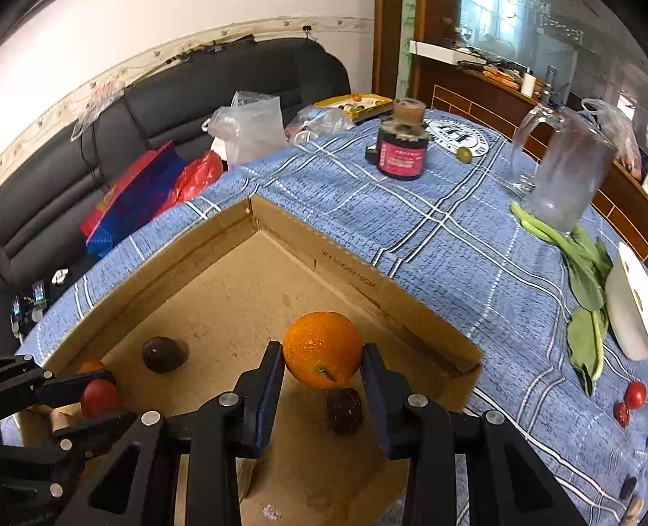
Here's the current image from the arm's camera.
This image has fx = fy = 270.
range offset the spot at pixel <133, 105> behind the spot at pixel <477, 376> (cm): 50.4
lens-to-spot at pixel <422, 99> distance (cm): 90.8
measured depth of the spot at pixel <332, 345> (cm): 10.3
Euclidean the spot at pixel <182, 400>–the spot at pixel <422, 99> (cm): 121.0
the spot at pixel <432, 201> distance to camera (cm): 25.0
extra depth of the spot at pixel <182, 400> over the spot at pixel <277, 392> (cm): 4.3
